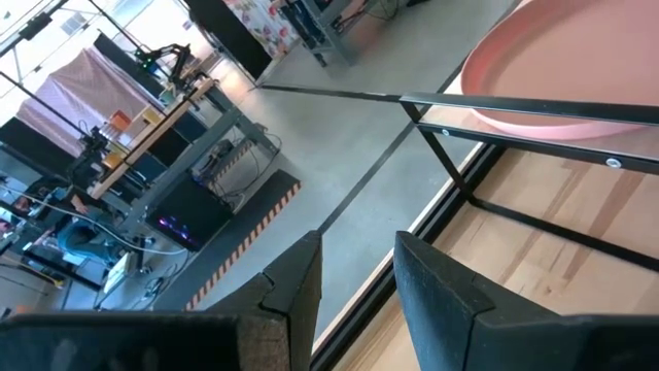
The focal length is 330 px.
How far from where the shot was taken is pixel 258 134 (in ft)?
10.315

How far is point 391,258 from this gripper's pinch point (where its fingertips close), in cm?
31.3

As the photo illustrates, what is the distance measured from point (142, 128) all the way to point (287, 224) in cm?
157.1

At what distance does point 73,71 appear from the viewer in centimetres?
291.9

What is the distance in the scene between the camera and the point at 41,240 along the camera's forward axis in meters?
2.693

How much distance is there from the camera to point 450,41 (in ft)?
8.368

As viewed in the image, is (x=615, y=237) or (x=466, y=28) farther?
(x=466, y=28)

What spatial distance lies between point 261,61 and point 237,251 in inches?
135.33

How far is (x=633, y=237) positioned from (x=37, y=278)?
4.726m

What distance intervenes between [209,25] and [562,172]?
5.045 metres

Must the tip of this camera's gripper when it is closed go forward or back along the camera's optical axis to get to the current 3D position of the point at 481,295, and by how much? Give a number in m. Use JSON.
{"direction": "back", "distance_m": 0.045}

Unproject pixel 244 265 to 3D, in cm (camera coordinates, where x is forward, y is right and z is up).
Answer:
(227.7, -59.5, -52.6)

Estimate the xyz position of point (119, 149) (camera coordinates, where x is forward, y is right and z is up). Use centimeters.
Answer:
(262.2, -167.8, 30.4)

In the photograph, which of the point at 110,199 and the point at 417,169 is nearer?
the point at 417,169

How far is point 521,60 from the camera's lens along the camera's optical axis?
0.290m

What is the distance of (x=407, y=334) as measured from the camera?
1.158 feet

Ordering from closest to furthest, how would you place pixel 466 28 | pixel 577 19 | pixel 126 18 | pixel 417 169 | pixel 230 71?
pixel 577 19 → pixel 417 169 → pixel 466 28 → pixel 126 18 → pixel 230 71

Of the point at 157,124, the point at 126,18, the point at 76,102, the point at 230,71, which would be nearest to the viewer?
the point at 157,124

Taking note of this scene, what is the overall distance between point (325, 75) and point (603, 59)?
3699 mm

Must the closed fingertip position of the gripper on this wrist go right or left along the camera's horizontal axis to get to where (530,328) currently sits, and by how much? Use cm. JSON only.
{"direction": "right", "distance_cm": 1.7}

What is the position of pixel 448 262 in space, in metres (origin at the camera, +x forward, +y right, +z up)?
(0.081, 0.028, -0.018)

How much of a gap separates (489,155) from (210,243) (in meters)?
2.705

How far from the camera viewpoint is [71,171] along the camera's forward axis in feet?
9.027

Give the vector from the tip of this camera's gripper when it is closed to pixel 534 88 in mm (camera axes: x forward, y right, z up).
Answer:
(151, 150, 98)

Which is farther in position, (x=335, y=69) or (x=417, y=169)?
(x=335, y=69)

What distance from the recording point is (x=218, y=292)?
2.264m

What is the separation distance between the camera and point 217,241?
8.979ft
